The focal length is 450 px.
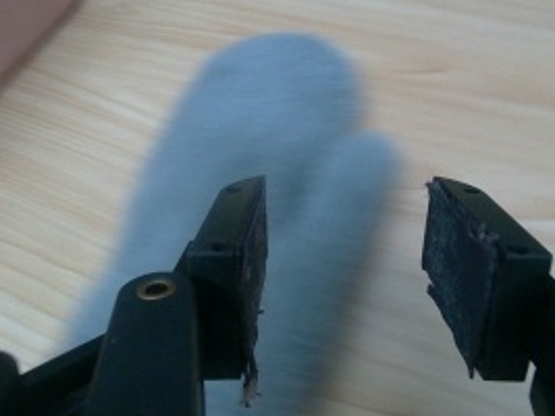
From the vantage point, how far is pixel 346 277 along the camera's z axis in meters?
0.175

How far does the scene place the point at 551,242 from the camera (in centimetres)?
17.0

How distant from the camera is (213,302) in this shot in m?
0.070

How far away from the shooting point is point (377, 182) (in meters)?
0.194

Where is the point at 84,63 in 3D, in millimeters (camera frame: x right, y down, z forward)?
(-110, -83, 263)

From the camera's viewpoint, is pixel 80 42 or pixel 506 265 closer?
pixel 506 265

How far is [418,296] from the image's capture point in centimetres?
16.8

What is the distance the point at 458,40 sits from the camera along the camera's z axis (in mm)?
230

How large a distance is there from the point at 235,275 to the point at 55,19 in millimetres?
276

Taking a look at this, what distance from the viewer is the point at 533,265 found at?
2.79 inches

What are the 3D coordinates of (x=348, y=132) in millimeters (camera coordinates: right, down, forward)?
(33, -35, 206)

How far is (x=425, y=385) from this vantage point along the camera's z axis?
0.500ft

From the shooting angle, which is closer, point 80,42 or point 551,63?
point 551,63

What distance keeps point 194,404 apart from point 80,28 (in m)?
0.289

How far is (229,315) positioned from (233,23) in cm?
23.0

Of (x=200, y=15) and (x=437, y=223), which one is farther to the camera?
(x=200, y=15)

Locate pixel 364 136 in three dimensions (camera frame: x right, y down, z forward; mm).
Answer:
(41, -33, 207)

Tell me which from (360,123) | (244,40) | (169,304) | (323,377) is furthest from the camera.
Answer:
(244,40)

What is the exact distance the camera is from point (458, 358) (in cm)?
15.5

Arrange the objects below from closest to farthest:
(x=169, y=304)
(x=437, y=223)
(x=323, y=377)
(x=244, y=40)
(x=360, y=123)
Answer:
(x=169, y=304) → (x=437, y=223) → (x=323, y=377) → (x=360, y=123) → (x=244, y=40)

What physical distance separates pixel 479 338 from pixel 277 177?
4.84 inches

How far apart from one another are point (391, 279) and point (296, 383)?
0.052 meters
